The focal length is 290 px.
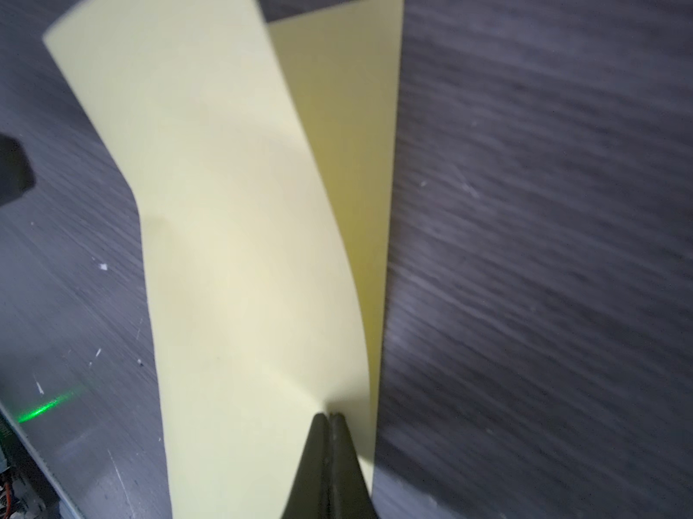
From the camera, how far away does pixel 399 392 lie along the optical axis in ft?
0.27

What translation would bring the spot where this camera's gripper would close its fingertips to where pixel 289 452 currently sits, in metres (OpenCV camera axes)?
(-0.015, 0.012, 0.007)

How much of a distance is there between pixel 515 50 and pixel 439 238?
1.40 inches

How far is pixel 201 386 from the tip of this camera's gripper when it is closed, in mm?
56

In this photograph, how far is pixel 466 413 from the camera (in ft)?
0.25

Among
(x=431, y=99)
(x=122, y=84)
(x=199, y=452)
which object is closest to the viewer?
(x=431, y=99)

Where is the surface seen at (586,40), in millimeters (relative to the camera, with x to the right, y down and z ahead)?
(40, -35, 51)

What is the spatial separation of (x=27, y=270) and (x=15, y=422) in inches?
8.66

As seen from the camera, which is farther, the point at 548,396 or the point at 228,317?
the point at 228,317

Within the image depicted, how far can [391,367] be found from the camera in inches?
3.23

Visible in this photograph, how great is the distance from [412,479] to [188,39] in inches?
4.96

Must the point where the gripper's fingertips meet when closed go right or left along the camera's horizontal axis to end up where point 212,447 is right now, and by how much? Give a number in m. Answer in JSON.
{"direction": "left", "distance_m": 0.051}

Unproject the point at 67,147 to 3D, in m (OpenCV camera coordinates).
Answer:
(-0.122, -0.046, 0.123)

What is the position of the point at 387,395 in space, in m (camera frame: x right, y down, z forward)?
(0.012, 0.037, 0.084)

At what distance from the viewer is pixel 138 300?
126 millimetres

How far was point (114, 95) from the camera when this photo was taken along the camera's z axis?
0.09 meters

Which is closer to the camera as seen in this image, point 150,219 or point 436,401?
point 436,401

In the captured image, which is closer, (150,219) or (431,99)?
(431,99)

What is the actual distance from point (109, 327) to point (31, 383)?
168 mm

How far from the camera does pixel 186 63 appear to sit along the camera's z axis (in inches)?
2.77

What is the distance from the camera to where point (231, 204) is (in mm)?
79

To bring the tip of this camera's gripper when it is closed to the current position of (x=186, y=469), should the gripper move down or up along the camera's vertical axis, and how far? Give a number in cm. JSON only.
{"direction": "down", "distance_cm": 4.4}

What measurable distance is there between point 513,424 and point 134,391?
17.3cm

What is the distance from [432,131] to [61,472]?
15.02 inches

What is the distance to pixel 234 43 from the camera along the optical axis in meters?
0.06

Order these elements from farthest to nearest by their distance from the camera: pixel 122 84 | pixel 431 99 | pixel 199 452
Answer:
pixel 199 452, pixel 122 84, pixel 431 99

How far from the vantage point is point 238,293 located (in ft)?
0.30
